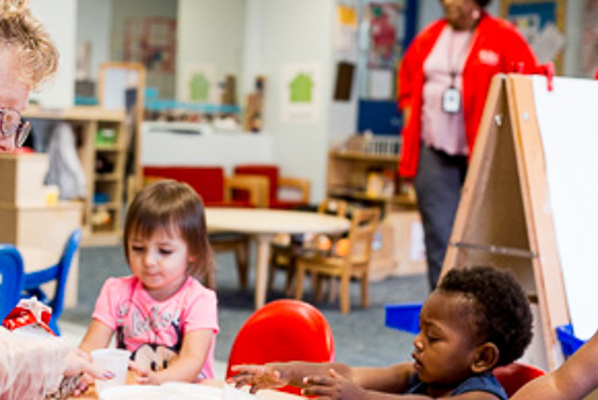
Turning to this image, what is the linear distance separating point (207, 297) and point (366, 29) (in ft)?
26.0

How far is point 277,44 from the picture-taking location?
1001 centimetres

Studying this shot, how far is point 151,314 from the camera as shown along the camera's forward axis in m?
2.41

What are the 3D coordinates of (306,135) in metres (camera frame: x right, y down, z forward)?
(0.06, -0.62, 9.83)

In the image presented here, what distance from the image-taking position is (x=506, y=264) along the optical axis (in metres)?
3.29

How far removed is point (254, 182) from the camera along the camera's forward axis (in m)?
9.08

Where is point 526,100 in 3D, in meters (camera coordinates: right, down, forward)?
(0.66, -0.29, 3.04)

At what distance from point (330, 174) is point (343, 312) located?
11.5 ft

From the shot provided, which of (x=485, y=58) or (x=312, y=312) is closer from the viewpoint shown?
(x=312, y=312)

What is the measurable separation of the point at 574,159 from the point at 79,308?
3697mm

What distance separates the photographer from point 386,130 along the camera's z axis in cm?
1035

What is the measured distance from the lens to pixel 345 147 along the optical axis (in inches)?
384

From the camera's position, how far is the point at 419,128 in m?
5.16

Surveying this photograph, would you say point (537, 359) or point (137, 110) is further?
point (137, 110)

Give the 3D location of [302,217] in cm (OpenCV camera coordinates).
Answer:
(2, 11, 659)

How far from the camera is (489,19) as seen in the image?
16.7 feet

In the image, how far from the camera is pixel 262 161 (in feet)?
33.2

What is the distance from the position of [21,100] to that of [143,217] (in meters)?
1.18

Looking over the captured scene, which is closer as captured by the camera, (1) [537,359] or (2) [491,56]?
(1) [537,359]

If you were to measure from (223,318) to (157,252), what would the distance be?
3.51 m

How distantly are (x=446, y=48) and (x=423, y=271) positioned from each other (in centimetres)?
339

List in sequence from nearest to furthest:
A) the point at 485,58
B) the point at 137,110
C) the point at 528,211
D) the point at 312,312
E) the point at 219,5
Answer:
the point at 312,312 < the point at 528,211 < the point at 485,58 < the point at 137,110 < the point at 219,5

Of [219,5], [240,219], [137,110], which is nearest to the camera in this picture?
[240,219]
